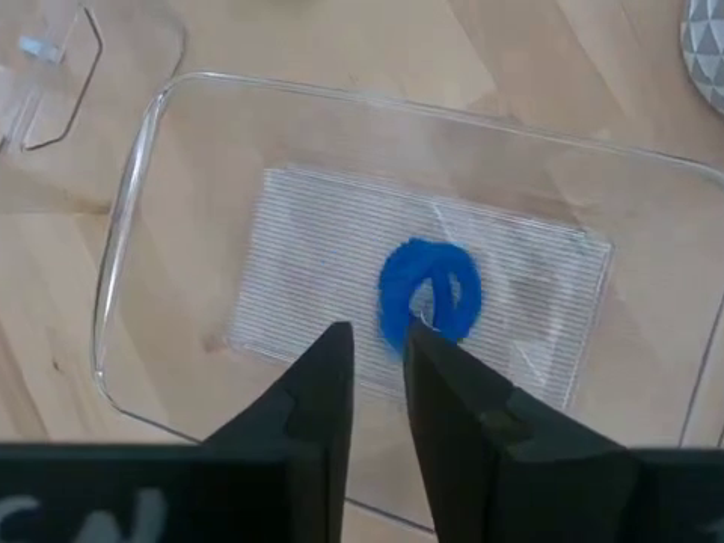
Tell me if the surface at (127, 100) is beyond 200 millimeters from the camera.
yep
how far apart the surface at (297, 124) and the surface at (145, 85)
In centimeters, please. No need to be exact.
around 12 centimeters
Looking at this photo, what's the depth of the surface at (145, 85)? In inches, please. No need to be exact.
around 13 inches
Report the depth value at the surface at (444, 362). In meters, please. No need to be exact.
around 0.08 meters
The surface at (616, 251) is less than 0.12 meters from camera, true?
nope
